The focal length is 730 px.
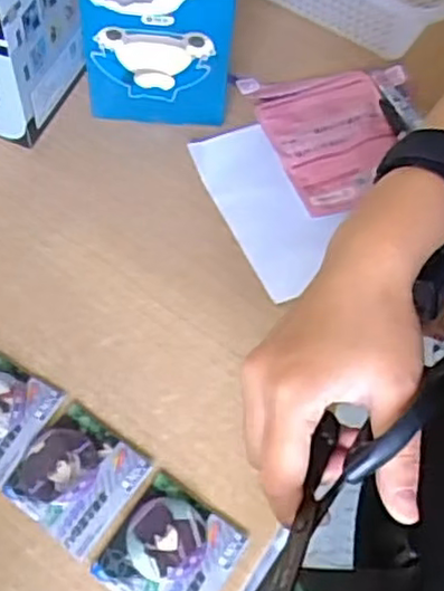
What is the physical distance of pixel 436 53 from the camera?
2.780 ft

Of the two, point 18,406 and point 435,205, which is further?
point 18,406

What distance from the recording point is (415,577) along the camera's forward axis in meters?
0.34

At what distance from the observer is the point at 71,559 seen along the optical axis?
54.6cm

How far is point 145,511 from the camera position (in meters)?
0.55

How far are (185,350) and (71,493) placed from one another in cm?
14.6

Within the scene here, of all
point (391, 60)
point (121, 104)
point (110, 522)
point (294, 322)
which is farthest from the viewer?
point (391, 60)

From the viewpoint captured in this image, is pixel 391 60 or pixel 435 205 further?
pixel 391 60

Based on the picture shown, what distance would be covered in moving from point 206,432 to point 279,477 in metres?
0.29

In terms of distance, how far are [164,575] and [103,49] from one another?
0.44 m

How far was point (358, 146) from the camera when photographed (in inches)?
28.40

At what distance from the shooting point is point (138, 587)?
538 mm

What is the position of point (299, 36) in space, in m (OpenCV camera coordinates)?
(0.088, -0.298, 0.811)

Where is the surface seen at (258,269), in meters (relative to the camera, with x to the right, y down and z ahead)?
(0.033, -0.025, 0.666)

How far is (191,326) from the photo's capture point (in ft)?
2.09

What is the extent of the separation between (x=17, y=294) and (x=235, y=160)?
24.6cm

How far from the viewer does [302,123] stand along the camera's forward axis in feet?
2.41

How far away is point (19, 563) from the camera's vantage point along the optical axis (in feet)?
1.79

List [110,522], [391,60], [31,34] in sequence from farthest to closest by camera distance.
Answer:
[391,60], [31,34], [110,522]

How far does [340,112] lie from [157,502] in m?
0.42

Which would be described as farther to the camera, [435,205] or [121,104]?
[121,104]

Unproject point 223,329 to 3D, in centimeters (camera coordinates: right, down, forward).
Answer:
(0.0, 2.7, 63.6)

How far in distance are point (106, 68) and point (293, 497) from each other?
47.5 centimetres
